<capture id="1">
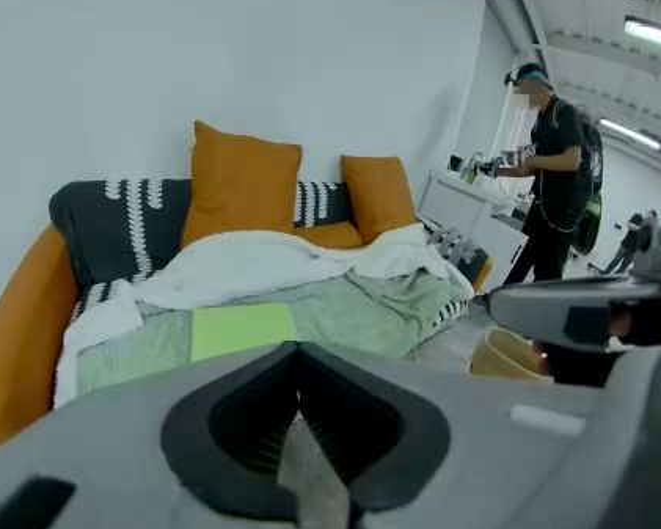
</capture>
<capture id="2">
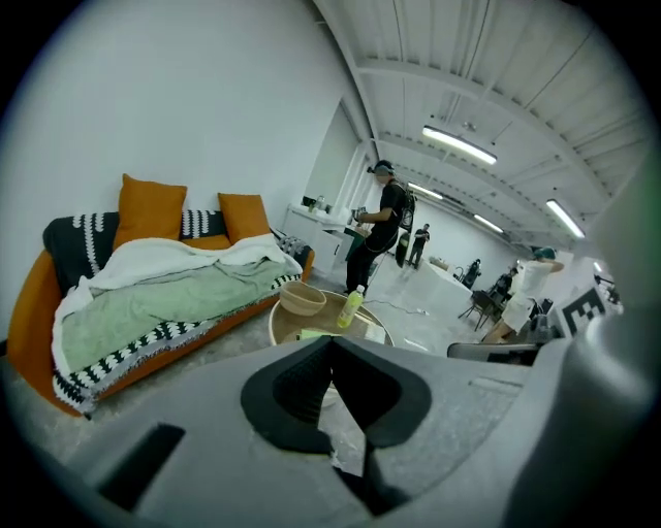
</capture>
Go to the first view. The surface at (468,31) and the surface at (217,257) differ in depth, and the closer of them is the surface at (217,257).
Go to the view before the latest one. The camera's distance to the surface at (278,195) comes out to 28.0 in.
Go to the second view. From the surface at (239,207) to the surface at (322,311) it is 38.0 in.
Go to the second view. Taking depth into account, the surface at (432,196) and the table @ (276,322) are 227.1 in apart.
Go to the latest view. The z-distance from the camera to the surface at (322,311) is 30.3 in.
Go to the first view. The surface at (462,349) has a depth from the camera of 51.7 in.
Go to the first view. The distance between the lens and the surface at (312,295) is 29.6 in.
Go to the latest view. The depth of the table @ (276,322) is 23.4 in.
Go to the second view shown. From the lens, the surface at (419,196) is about 182.0 in away.
